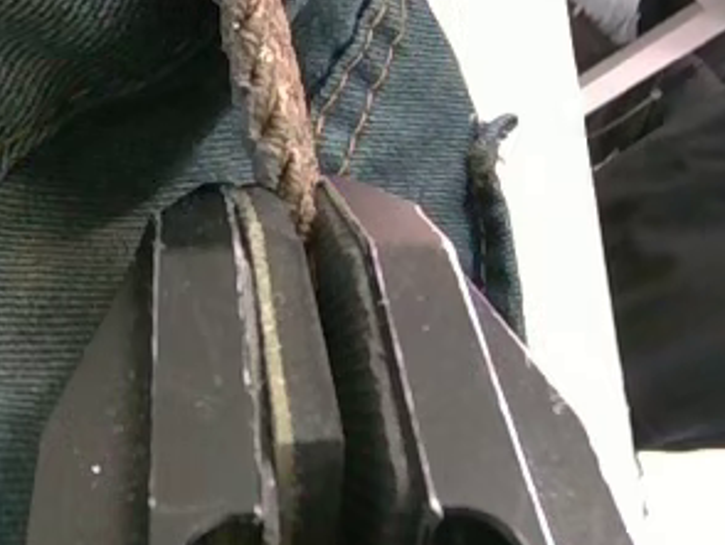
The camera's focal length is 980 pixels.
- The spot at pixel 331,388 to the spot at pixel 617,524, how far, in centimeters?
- 2.0 cm
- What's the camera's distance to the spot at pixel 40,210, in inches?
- 3.9 in
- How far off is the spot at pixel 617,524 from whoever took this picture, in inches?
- 2.5 in
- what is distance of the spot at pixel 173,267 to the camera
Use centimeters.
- 7.2 cm
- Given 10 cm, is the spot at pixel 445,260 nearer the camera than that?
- yes
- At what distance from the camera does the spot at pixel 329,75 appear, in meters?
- 0.130 m
